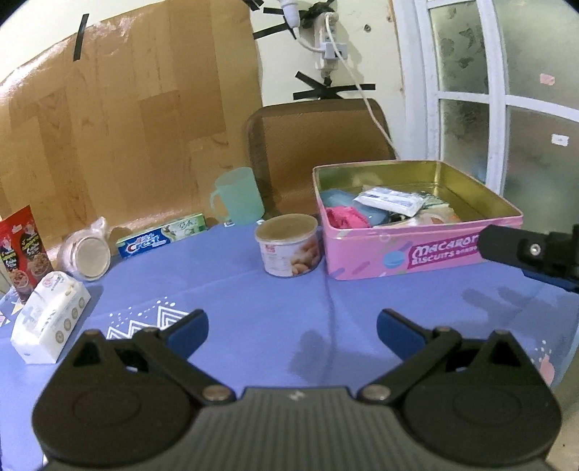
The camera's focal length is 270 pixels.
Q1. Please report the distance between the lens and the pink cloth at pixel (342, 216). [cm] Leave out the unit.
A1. 36.2

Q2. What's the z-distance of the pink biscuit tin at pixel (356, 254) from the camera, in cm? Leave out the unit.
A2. 30.6

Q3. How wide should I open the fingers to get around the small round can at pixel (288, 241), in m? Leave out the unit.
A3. 0.074

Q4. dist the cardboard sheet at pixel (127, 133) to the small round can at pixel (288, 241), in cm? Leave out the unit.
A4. 44.3

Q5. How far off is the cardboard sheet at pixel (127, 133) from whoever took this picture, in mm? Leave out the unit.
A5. 453

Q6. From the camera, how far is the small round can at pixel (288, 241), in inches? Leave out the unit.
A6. 12.7

